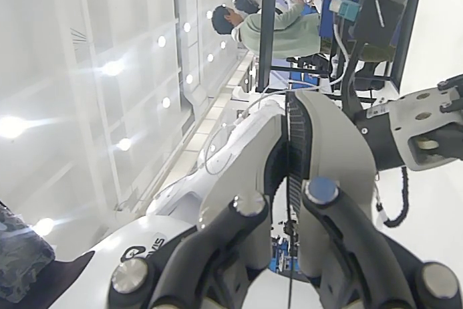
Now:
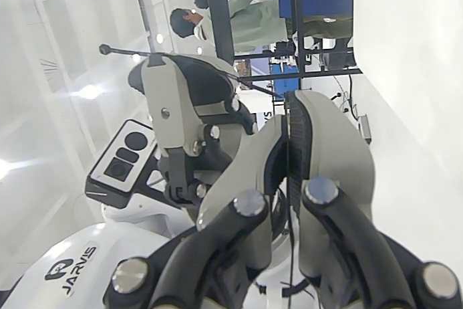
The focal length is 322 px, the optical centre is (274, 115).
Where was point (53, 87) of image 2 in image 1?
[79, 57]
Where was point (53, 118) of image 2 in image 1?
[74, 88]
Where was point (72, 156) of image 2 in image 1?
[84, 128]
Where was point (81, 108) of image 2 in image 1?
[101, 82]
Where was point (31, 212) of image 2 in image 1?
[36, 175]
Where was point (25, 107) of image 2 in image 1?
[49, 73]
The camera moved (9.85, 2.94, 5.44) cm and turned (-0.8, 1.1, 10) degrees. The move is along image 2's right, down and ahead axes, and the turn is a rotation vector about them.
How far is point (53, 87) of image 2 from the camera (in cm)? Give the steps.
In image 1: (79, 57)
Lens distortion: too large to triangulate
Depth ~ 399.8 cm
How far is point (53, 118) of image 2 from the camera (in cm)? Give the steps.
In image 1: (74, 88)
Lens distortion: too large to triangulate
Depth ~ 394.4 cm
